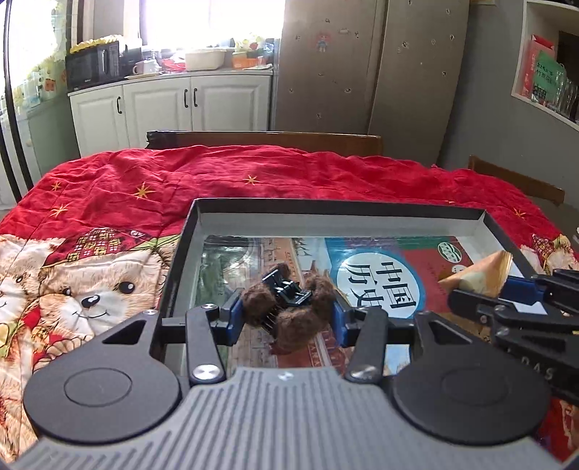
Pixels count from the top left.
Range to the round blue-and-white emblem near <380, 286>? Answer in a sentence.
The image puts the round blue-and-white emblem near <380, 286> at a depth of 208 mm.
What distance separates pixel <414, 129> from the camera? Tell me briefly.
The depth of pixel <414, 129> is 1199 mm.
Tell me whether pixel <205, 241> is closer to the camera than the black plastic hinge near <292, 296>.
No.
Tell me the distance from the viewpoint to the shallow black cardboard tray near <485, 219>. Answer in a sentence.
From the lens, the shallow black cardboard tray near <485, 219> is about 258 mm away.
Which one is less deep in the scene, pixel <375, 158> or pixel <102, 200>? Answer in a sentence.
Checking pixel <375, 158> against pixel <102, 200>, the one with less depth is pixel <102, 200>.
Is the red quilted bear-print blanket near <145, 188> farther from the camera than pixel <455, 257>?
Yes.
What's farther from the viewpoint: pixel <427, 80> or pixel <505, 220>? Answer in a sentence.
Out of pixel <427, 80> and pixel <505, 220>, the one further from the camera is pixel <427, 80>.
